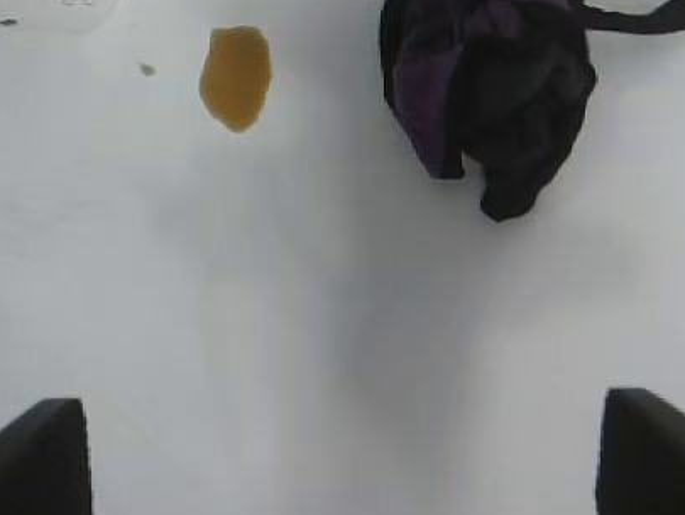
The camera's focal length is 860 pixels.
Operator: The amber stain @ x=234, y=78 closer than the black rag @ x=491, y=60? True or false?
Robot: False
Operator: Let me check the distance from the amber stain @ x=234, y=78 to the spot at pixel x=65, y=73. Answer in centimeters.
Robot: 11
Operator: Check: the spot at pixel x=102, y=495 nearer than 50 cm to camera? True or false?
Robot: True
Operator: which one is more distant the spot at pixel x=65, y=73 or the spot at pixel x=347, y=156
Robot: spot at pixel x=65, y=73
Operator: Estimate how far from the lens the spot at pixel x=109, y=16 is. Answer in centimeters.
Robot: 44
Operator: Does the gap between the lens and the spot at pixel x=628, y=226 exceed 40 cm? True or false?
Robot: False
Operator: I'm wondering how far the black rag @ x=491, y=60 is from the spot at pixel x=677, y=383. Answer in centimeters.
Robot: 13
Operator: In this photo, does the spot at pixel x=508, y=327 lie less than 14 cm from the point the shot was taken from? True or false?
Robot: False
